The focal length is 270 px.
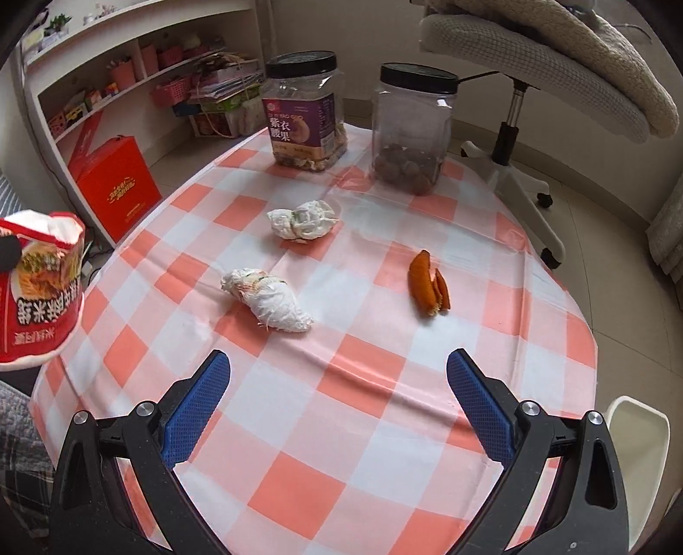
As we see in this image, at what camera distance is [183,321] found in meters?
0.233

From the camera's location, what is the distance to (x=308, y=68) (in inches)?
9.57

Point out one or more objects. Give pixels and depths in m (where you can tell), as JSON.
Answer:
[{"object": "red box", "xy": [118, 186], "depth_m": 0.632}, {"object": "clear jar", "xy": [412, 130]}, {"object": "office chair", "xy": [522, 91], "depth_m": 0.402}, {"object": "table", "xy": [296, 473], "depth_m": 0.158}, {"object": "purple-labelled nut jar", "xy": [305, 112], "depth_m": 0.288}]

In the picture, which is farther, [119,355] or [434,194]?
[434,194]

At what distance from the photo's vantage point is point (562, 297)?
23.3 centimetres

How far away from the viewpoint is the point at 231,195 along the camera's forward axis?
1.139ft

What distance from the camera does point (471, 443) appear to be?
16.3cm

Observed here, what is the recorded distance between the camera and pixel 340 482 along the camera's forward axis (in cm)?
15.4

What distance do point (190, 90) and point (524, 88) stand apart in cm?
128.6

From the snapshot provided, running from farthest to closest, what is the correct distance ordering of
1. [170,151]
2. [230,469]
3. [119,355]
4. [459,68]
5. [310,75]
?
[170,151]
[459,68]
[310,75]
[119,355]
[230,469]

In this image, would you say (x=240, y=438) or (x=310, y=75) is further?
(x=310, y=75)

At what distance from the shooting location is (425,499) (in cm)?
14.1

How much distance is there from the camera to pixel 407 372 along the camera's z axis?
20.3 cm

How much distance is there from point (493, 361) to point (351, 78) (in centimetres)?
125.8

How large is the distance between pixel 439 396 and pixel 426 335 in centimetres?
5.5

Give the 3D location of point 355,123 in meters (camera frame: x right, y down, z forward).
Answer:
(0.065, -0.705, 1.082)

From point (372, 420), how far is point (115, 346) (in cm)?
28.1

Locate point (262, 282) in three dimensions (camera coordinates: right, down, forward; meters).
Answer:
(-0.068, 0.004, 0.222)
